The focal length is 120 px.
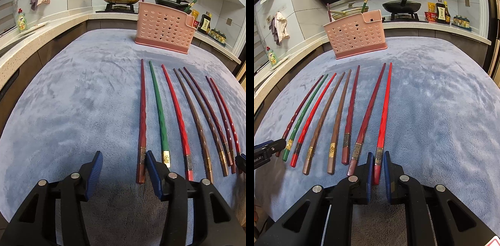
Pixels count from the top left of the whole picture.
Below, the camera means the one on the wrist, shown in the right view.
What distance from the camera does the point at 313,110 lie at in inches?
7.56

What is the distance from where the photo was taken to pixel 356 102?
18.2cm

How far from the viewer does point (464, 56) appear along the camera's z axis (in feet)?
0.820

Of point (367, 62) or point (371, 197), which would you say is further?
point (367, 62)

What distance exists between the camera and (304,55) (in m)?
0.500

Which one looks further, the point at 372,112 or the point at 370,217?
the point at 372,112

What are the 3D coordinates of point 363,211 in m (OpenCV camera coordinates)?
(-0.014, 0.085, 0.089)

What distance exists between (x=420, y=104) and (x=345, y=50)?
0.329 metres

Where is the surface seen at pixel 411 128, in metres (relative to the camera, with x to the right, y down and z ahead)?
(0.041, 0.006, 0.134)

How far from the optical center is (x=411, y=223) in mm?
40

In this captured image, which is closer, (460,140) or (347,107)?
(460,140)

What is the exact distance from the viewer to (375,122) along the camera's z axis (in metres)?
0.151

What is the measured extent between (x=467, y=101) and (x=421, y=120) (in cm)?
9.3

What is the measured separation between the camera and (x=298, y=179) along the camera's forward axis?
0.391 feet

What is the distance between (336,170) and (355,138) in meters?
0.046

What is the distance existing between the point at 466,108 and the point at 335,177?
19.6cm

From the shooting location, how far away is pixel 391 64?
0.791ft

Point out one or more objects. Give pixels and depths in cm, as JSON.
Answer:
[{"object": "bright red chopstick", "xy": [386, 106], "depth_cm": 16.1}]
